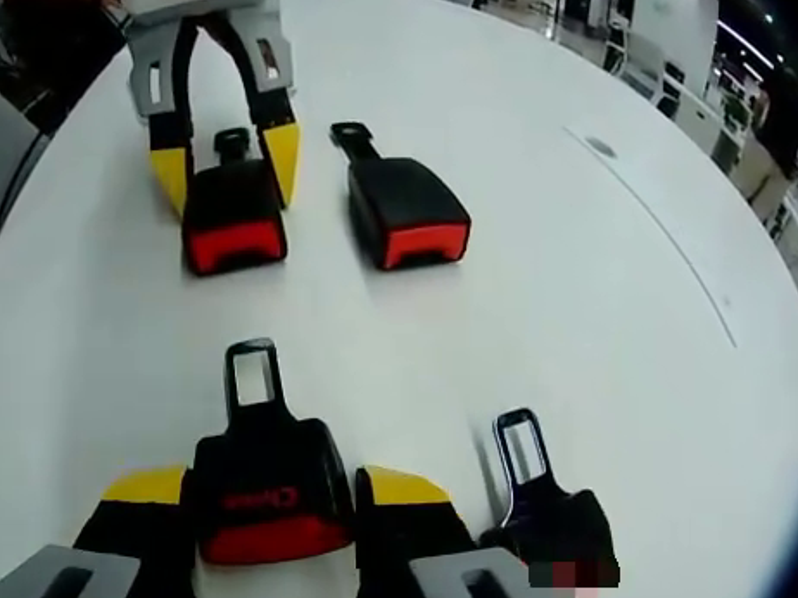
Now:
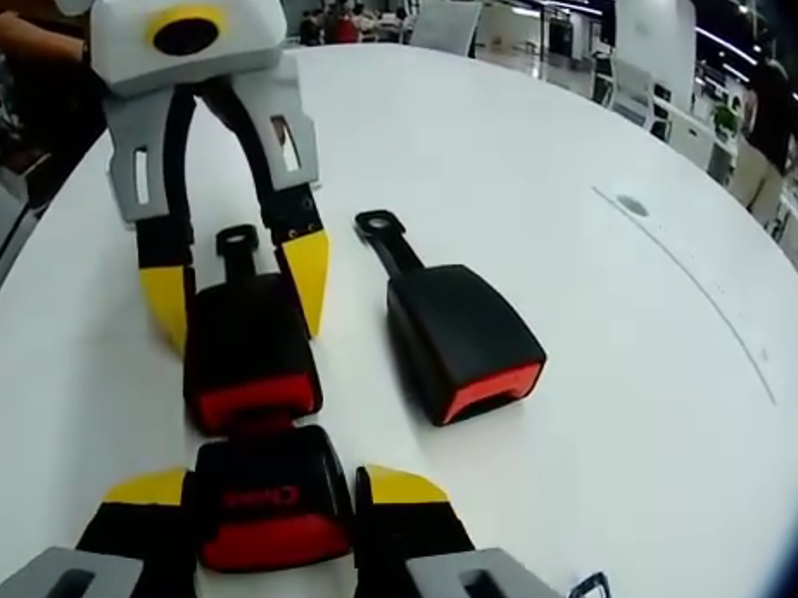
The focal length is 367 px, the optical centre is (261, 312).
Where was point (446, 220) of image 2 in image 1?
[411, 133]
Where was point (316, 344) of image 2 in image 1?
[288, 213]
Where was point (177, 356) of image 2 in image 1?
[176, 221]
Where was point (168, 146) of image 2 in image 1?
[176, 61]
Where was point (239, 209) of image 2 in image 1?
[234, 117]
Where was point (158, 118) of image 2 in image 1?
[168, 41]
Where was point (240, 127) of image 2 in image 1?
[233, 47]
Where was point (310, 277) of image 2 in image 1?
[284, 157]
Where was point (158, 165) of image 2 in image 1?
[167, 75]
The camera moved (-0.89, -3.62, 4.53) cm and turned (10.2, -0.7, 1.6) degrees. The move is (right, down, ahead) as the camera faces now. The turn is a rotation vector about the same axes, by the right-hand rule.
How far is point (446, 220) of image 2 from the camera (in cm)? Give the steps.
In image 1: (411, 133)
Lens distortion: too large to triangulate
Estimated depth ≈ 22.9 cm
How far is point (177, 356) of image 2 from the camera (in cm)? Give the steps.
In image 1: (176, 221)
Lens distortion: small
With the camera's turn undone = (176, 221) rotated by (-10.2, 0.7, -1.6) degrees = (181, 290)
Disparity in y = 290 - 356 = -66 px
Pixels from centre = 290 - 312 = -22 px
Depth = (focal length × move down - pixels from centre × move ahead) / disparity = (367 × (-3.62) - (-22) × 4.53) / (-66) = (-1328.54 - (-99.66)) / (-66) = -1228.88 / (-66) = 18.6 cm
